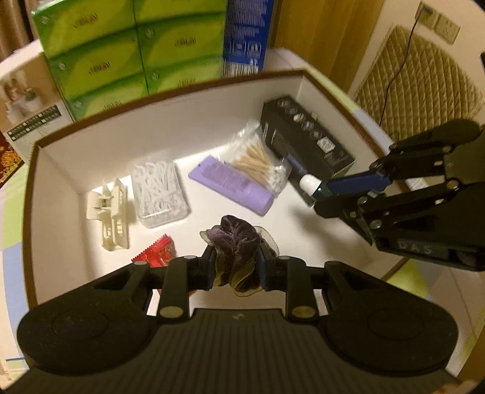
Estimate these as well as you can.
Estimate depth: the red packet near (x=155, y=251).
around 22.8 centimetres
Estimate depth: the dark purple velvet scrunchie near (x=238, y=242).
around 14.3 centimetres
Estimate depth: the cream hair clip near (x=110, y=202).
around 22.1 centimetres
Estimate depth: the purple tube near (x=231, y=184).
around 27.3 centimetres
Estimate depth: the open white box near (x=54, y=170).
around 20.2 centimetres
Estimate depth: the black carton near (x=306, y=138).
around 24.0 centimetres
